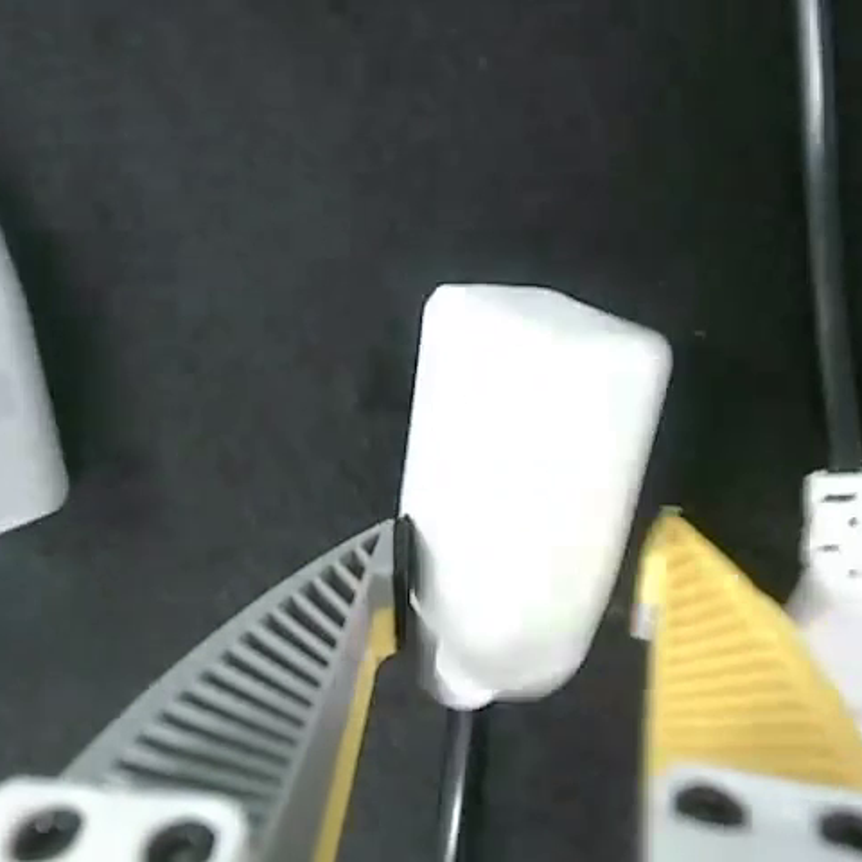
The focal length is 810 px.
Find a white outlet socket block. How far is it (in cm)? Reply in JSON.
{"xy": [528, 487], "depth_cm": 10.9}
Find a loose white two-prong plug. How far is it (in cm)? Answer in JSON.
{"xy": [861, 613], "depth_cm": 11.5}
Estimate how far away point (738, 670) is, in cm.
9.5
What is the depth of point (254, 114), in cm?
11.9
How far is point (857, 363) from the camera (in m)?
0.12
